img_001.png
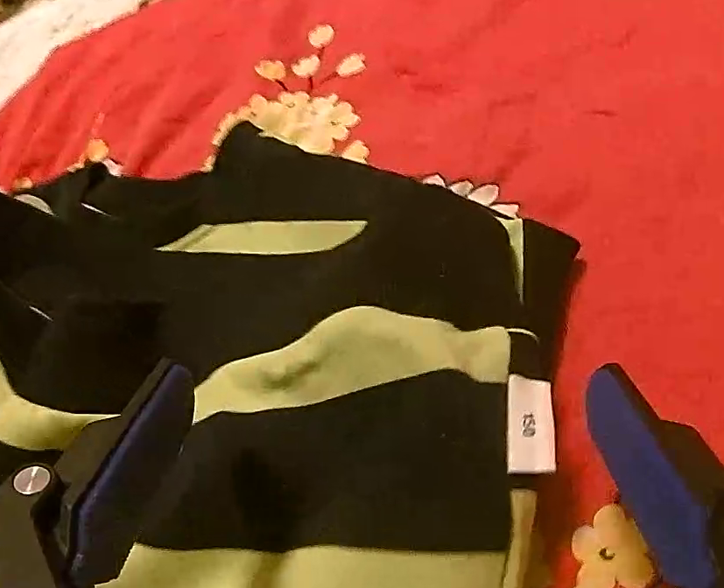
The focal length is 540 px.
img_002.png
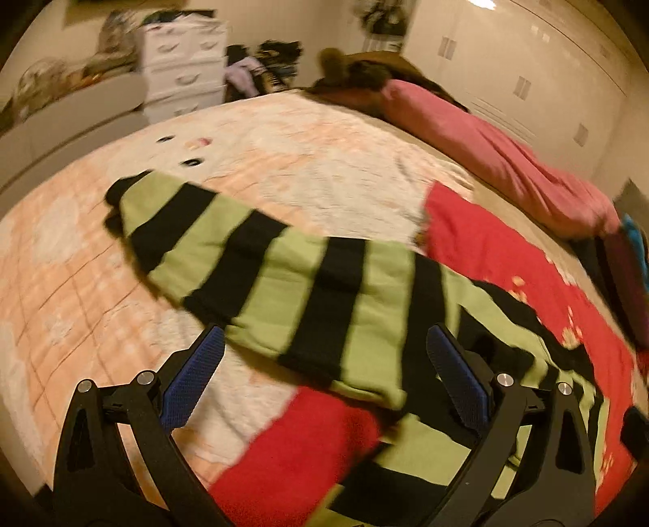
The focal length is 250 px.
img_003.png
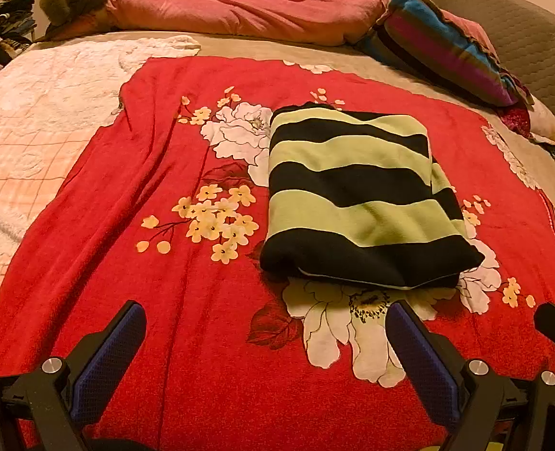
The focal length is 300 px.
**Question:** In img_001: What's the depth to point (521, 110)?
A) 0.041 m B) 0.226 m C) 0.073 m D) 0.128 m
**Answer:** B

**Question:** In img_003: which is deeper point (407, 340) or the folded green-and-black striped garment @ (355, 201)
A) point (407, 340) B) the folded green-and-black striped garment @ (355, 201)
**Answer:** B

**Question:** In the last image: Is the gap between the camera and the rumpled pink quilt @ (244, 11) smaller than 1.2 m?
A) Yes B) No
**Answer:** A

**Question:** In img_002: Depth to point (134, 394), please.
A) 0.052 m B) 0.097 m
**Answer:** A

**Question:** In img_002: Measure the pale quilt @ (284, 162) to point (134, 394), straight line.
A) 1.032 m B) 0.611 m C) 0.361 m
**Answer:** C

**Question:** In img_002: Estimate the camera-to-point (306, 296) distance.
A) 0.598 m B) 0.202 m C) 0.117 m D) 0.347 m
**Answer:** B

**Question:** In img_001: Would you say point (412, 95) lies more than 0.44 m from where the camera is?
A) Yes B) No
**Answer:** B

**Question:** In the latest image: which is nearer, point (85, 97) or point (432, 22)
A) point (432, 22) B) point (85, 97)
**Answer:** B

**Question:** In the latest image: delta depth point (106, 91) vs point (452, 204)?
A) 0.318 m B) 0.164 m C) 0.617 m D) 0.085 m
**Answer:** B

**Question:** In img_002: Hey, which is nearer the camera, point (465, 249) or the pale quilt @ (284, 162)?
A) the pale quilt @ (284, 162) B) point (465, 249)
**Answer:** B

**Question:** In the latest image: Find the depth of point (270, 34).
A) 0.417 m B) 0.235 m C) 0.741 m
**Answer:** C

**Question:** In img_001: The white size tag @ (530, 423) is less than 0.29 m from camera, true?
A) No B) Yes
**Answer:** B

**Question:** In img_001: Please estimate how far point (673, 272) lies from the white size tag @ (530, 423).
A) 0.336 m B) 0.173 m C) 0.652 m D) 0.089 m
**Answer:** D

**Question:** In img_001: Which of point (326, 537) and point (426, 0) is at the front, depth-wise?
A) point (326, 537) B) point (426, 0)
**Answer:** A

